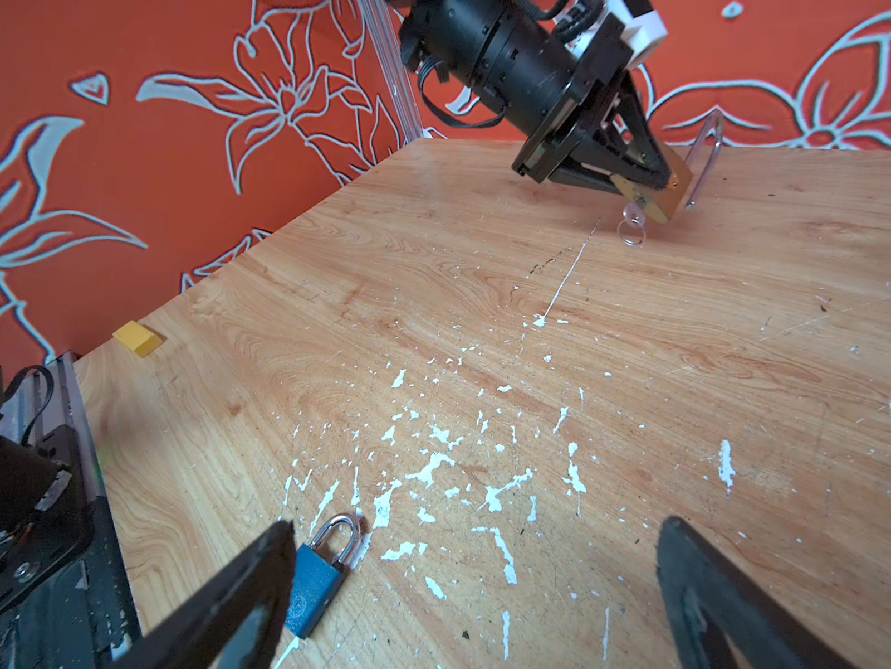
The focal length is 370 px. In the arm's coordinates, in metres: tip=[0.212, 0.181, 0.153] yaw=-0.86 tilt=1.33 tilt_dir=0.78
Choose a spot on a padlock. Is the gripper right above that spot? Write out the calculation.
Padlock: at (317, 575)
Going straight down, the gripper lands at: (549, 655)
Error right in the image: about -0.134 m
Error up in the image: about 0.040 m
Image right, in the arm's axes = (cos(yaw), sin(yaw)) = (cos(-0.86), sin(-0.86)) = (0.652, -0.758)
Image up, in the arm's axes = (-sin(yaw), cos(yaw)) = (0.758, 0.652)
Move = error right * image right + error up * image up = -0.134 * (0.652, -0.758) + 0.040 * (0.758, 0.652) = (-0.057, 0.128) m
Goal = tip + move = (0.212, 0.181) + (-0.057, 0.128) = (0.155, 0.309) m
Length of the move = sqrt((-0.057)^2 + 0.128^2) = 0.140 m
Lined up (within 0.02 m)? 0.140 >= 0.02, so no
